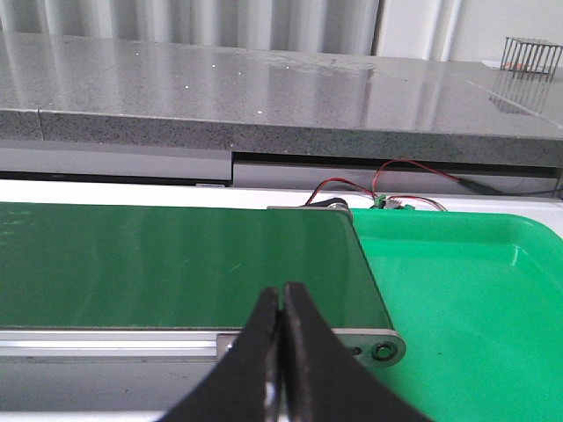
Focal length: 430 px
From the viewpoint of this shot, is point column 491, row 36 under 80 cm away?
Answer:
no
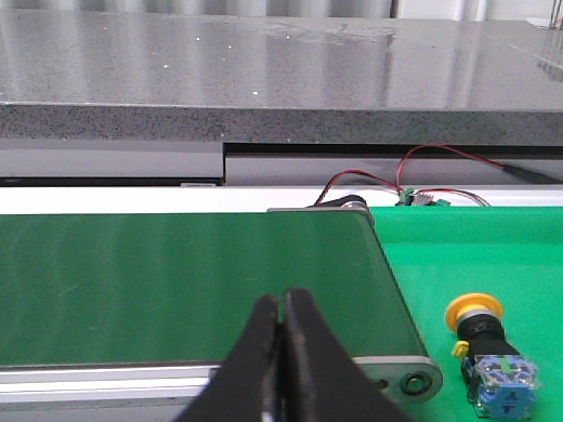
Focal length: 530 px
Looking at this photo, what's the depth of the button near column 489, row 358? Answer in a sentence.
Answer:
Its depth is about 32.5 cm.
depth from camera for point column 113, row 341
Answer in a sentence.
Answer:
It's 27.5 cm away.
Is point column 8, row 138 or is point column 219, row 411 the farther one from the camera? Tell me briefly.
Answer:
point column 8, row 138
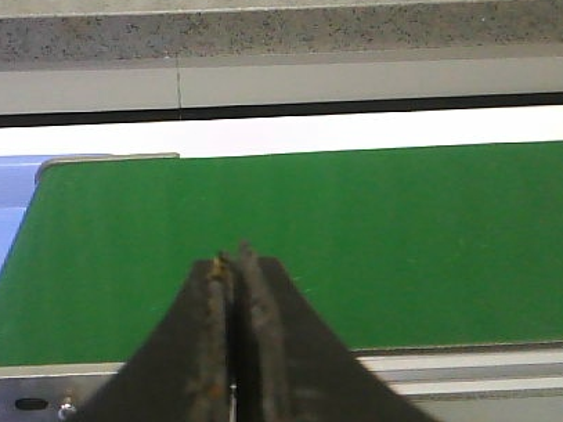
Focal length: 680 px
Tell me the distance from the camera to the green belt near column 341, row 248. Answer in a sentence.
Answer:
The camera is 31.1 cm from the green belt near column 341, row 248.
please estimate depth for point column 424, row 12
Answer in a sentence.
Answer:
I'd say 53.7 cm.
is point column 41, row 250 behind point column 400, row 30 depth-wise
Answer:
no
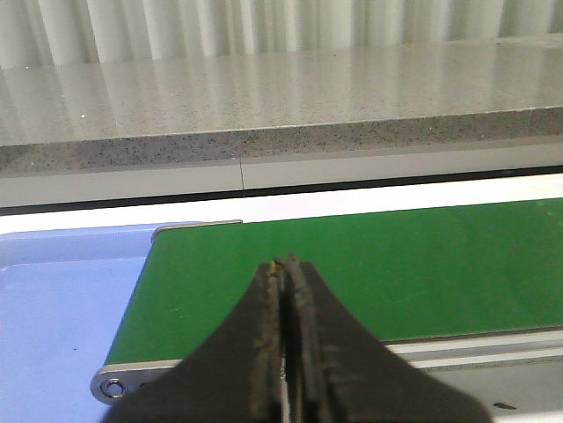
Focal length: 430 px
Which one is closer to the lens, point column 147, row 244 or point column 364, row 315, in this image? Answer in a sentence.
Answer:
The closer one is point column 364, row 315.
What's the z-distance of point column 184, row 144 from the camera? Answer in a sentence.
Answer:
I'd estimate 53.4 cm.
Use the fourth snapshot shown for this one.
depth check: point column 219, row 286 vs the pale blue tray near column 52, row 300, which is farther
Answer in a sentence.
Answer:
I'd go with the pale blue tray near column 52, row 300.
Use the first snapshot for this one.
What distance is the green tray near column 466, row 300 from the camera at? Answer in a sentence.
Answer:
I'd say 40.0 cm.
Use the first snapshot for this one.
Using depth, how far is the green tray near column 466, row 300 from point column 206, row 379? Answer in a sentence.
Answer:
The distance is about 38.1 cm.
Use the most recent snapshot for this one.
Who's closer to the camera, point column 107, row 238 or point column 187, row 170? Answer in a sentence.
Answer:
That would be point column 107, row 238.
